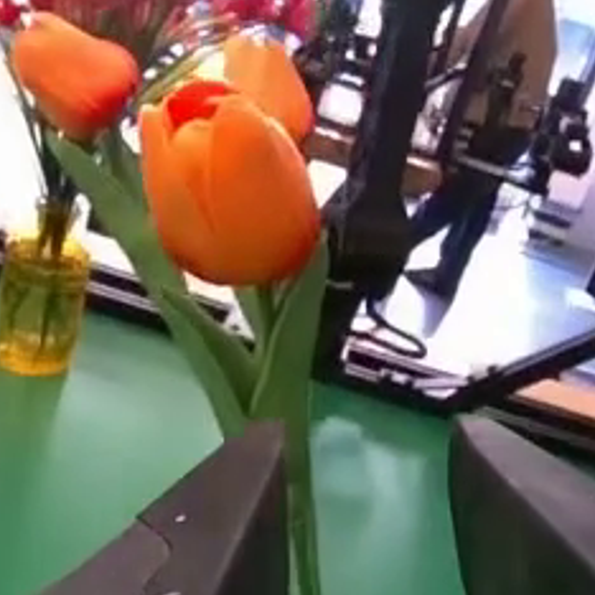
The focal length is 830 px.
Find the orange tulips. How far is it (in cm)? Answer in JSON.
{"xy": [230, 179], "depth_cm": 15.8}
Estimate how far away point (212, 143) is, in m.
0.155
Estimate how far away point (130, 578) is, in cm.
6.4
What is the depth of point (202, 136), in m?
0.155
